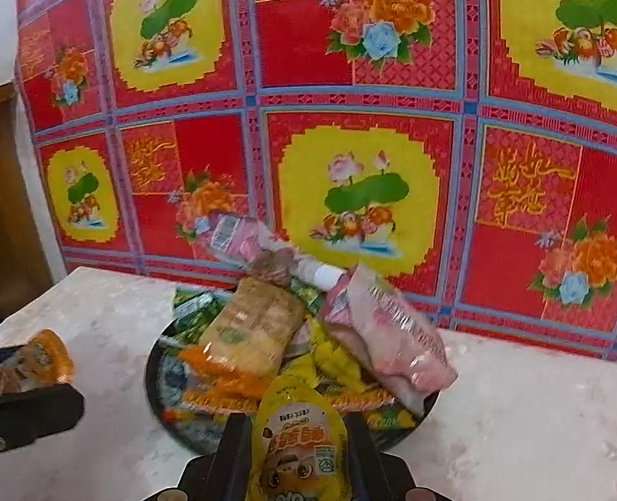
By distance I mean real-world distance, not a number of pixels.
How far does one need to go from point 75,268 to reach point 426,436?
0.43m

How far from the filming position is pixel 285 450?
0.10m

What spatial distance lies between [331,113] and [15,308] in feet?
1.76

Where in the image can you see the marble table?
(587,469)

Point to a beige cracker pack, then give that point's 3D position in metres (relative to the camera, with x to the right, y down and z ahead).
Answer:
[254,328], at (-0.027, 0.039, 0.194)

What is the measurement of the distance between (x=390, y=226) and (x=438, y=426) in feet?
0.45

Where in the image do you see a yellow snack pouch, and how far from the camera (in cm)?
(299, 463), 9.4 cm

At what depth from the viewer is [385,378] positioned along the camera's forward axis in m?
0.17

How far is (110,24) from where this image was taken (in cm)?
27.0

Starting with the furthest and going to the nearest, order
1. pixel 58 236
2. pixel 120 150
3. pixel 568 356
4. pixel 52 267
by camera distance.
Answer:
pixel 52 267
pixel 58 236
pixel 120 150
pixel 568 356

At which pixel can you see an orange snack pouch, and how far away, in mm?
(33, 370), 115 mm

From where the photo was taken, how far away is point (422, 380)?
0.529ft

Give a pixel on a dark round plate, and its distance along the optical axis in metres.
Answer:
(161, 399), 0.190 metres

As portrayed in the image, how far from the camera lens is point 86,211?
1.239 feet

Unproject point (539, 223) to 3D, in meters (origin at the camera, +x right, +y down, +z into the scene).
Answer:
(0.150, -0.023, 0.227)

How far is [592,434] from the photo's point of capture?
166mm

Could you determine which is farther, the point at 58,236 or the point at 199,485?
the point at 58,236

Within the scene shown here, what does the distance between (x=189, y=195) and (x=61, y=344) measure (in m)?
0.21

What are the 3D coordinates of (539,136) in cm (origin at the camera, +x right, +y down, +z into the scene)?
(13.9, -7.6, 20.6)

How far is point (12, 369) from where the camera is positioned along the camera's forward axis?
113 mm

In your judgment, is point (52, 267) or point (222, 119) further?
point (52, 267)

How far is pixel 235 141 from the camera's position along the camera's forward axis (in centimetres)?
28.5
